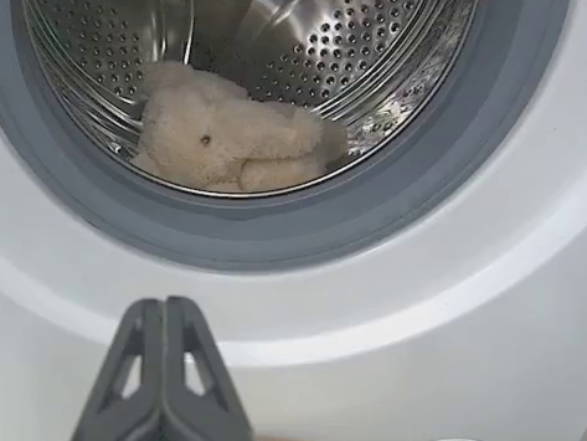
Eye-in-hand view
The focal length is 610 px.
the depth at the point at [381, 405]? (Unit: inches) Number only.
19.8
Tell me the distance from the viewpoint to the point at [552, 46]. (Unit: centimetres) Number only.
37.9
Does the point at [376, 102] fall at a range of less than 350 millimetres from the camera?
No.
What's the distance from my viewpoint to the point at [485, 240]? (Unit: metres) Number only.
0.448
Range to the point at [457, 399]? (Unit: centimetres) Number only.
50.9
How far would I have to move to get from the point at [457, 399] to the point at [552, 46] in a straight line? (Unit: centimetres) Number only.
27.6
